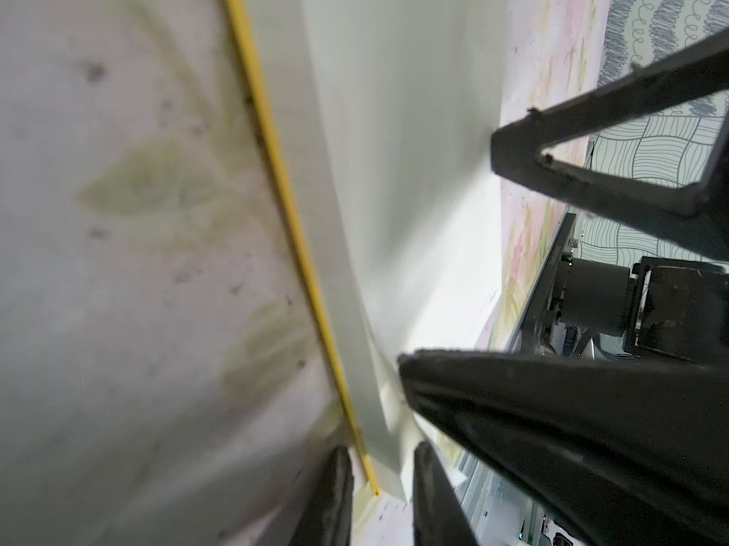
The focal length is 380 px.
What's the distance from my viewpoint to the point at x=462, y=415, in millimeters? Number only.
69
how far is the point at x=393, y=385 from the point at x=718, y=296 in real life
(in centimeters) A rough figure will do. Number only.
31
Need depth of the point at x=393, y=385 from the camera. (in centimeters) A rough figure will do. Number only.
9
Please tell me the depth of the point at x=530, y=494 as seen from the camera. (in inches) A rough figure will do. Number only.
3
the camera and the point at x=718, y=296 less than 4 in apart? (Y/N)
N.
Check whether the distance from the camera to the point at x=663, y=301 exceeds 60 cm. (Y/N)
N.
